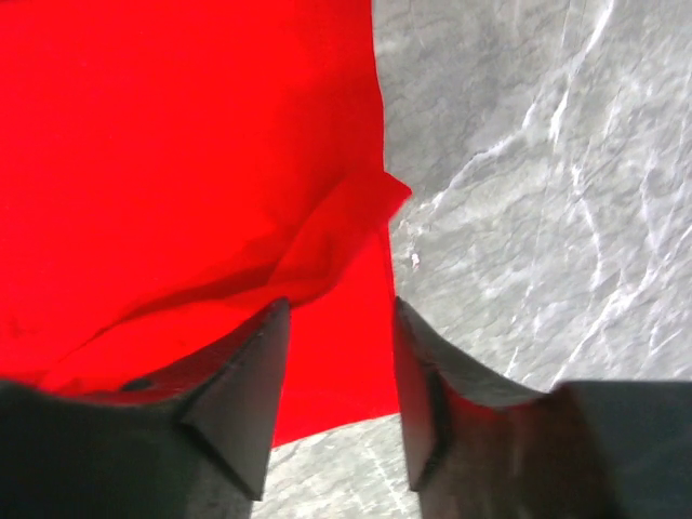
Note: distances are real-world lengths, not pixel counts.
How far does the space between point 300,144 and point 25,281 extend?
0.12 meters

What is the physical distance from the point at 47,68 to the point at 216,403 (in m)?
0.12

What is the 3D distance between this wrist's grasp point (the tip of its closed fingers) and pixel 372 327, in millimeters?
66

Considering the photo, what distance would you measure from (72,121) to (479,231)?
0.568ft

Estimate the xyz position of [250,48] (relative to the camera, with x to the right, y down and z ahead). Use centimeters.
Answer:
(-3.6, -7.2, 14.5)

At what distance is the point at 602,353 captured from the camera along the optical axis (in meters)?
0.28

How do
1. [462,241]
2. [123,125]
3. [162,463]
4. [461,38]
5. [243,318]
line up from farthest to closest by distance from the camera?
[462,241], [243,318], [461,38], [123,125], [162,463]

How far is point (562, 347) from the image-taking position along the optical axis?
0.27 m

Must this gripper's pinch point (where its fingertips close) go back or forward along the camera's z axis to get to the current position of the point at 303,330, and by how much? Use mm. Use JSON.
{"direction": "forward", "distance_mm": 55}

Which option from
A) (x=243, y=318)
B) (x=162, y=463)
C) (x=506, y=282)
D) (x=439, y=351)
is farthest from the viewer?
(x=506, y=282)

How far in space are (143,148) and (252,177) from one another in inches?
1.55

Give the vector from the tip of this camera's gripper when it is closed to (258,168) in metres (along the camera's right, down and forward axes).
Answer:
(-0.032, -0.053, 0.016)

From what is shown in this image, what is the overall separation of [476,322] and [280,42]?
171 millimetres

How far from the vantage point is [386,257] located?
0.20 metres

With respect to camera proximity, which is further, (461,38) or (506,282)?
(506,282)

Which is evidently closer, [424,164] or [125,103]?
[125,103]

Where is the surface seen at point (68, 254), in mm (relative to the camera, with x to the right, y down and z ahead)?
(-108, -1, 159)

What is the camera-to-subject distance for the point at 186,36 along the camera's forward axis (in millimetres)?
137

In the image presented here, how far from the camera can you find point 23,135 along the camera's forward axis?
13.8 centimetres

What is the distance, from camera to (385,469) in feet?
0.90

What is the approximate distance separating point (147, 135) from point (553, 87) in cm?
16.7

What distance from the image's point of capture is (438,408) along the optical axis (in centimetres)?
7.2

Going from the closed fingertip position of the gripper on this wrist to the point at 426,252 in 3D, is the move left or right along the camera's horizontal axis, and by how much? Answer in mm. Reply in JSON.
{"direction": "right", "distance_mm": 40}

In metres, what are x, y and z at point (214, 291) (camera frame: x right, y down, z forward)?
(-0.060, 0.015, 0.183)

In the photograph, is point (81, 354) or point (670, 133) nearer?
point (81, 354)

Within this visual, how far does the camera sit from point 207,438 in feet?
0.24

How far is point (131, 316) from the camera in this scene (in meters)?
0.18
